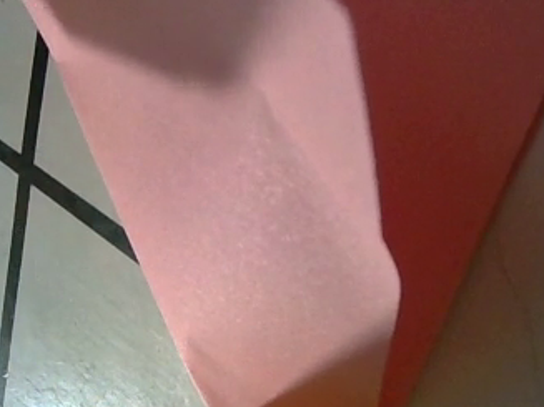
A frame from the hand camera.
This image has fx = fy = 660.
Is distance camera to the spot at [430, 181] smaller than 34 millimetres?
No
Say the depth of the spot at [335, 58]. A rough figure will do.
~70 millimetres
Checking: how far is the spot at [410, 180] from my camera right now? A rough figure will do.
~68 millimetres
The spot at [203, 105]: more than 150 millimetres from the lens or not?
No
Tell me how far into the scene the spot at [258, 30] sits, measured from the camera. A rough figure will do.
~75 millimetres
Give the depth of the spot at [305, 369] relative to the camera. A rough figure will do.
~81 millimetres
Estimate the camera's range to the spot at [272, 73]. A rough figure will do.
~75 millimetres
